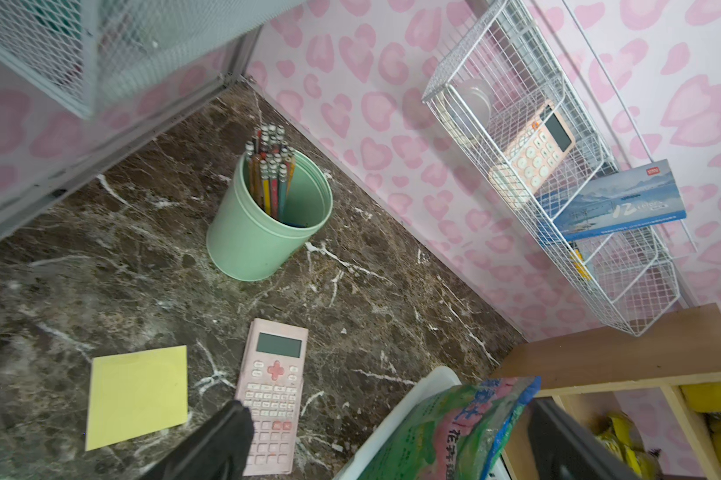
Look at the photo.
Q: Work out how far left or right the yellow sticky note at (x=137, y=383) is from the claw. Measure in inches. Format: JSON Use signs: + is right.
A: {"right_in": -10.0}
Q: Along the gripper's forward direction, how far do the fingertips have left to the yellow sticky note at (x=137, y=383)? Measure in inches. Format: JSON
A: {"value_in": 5.7}
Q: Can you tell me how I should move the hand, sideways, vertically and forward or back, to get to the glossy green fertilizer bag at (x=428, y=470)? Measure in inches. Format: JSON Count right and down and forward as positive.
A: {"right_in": 1.4, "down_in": 8.6, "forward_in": 4.0}
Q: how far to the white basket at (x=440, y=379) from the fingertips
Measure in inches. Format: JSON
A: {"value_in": 14.5}
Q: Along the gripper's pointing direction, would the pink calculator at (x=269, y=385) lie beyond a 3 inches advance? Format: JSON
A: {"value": true}
